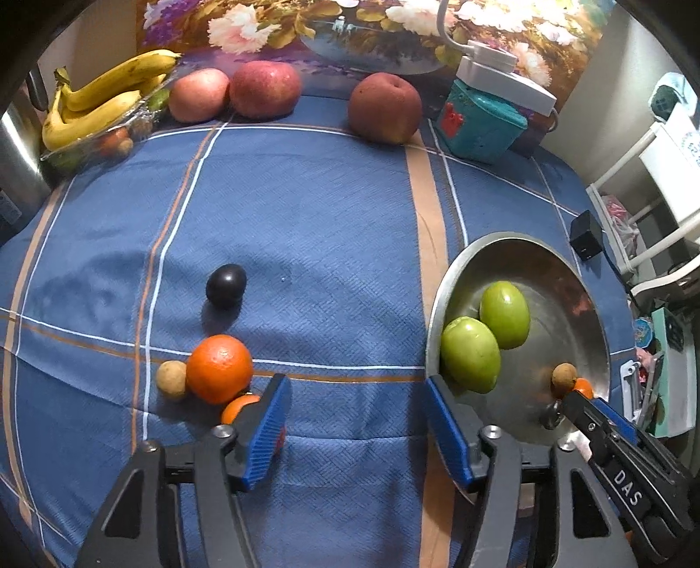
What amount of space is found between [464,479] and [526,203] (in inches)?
12.50

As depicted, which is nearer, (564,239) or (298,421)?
(298,421)

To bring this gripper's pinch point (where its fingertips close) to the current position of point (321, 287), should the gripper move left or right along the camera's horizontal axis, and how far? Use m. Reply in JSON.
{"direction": "left", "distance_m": 0.020}

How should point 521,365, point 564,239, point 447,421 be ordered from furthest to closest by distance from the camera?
point 564,239 → point 521,365 → point 447,421

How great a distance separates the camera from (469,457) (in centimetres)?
6.4

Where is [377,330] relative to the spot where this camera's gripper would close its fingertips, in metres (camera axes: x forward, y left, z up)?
(0.038, -0.015, 0.020)

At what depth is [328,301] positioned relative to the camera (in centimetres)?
16.8

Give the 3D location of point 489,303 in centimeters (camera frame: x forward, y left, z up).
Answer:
(16.9, -9.3, 0.3)

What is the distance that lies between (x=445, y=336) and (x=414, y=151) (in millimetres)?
192

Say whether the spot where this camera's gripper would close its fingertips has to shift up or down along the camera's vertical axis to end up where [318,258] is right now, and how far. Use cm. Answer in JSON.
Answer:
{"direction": "up", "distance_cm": 6.7}

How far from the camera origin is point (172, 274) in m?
0.153

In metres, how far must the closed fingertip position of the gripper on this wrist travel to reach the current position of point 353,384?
0.029

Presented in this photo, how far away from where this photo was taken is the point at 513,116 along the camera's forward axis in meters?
0.188

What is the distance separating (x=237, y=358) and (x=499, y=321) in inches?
6.33

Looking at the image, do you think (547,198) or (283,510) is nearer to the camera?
(283,510)

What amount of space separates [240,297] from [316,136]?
173mm

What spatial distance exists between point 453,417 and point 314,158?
21.8cm

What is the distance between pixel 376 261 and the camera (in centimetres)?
18.3

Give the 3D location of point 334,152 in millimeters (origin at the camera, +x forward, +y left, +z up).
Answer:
(211, 18, 138)

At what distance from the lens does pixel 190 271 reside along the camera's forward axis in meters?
0.157

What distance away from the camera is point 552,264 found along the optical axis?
0.659 feet

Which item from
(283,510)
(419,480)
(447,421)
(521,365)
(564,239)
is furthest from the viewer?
(564,239)

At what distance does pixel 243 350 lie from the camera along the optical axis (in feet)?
0.426

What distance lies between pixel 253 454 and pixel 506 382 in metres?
0.188

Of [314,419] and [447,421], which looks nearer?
[447,421]

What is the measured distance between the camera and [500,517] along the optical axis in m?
0.040

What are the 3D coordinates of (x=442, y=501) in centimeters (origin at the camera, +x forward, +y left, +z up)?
(14.2, -6.1, -13.4)
